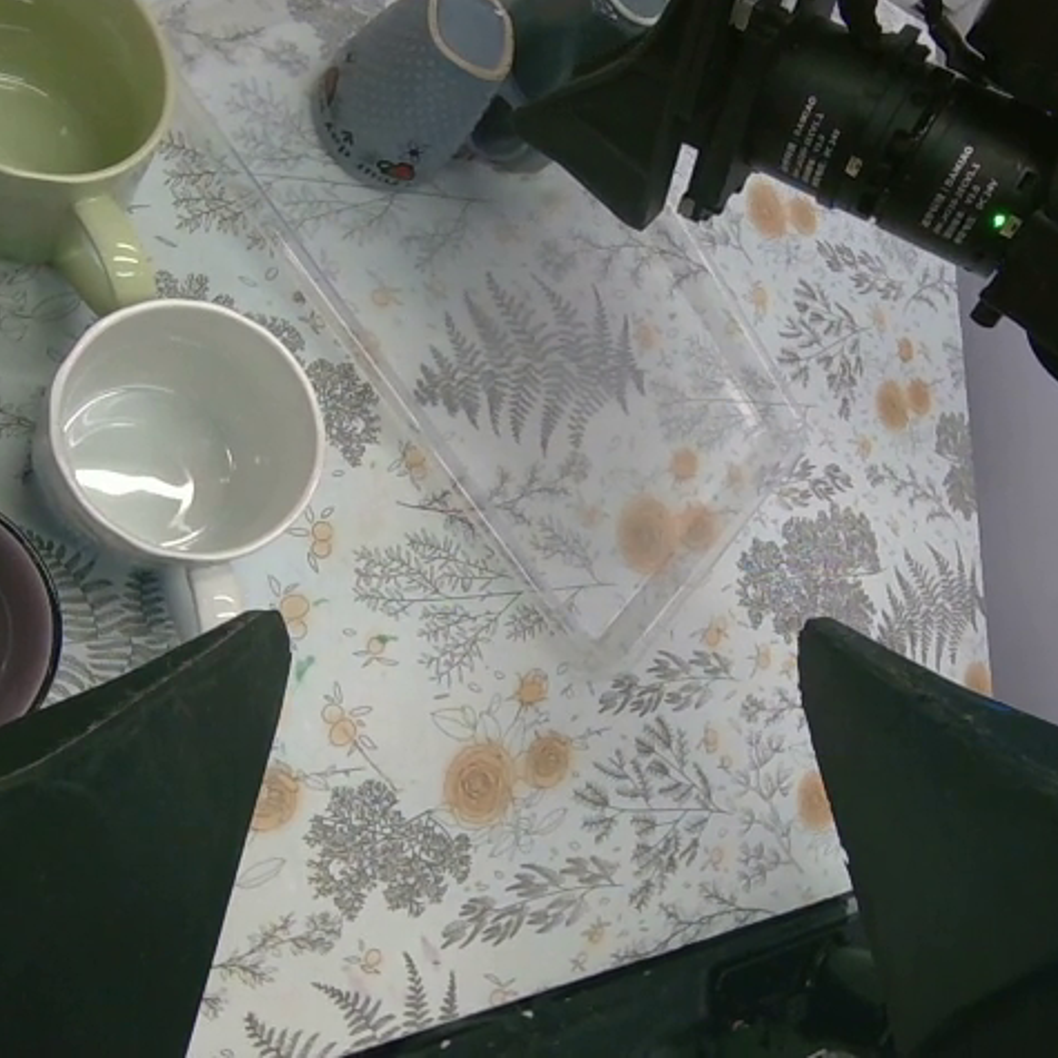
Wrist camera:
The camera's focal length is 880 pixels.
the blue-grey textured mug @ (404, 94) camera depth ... 38 centimeters.
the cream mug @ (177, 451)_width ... 9 centimeters.
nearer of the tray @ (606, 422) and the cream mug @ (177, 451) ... The cream mug.
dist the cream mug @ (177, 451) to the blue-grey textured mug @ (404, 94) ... 18 centimeters.
